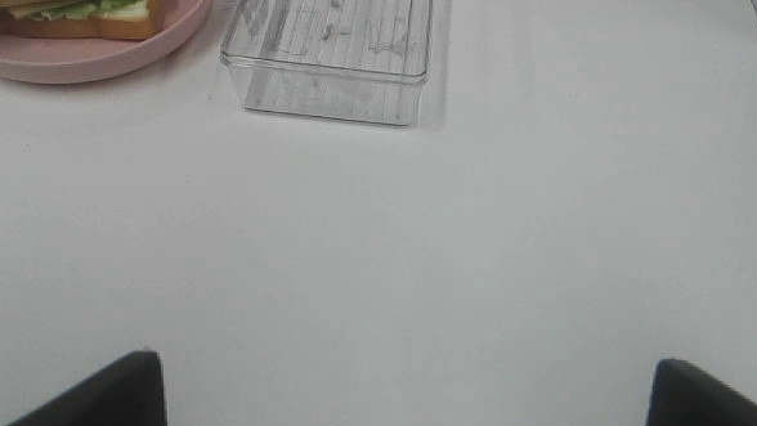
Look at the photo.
The left/right displacement of the pink plate at x=58, y=61 relative to the tool tip is 24 cm to the left.
To line the gripper up with the pink plate at x=58, y=61 in its own frame, it must move 2 cm up.
The pink plate at x=58, y=61 appears at a camera distance of 45 cm.
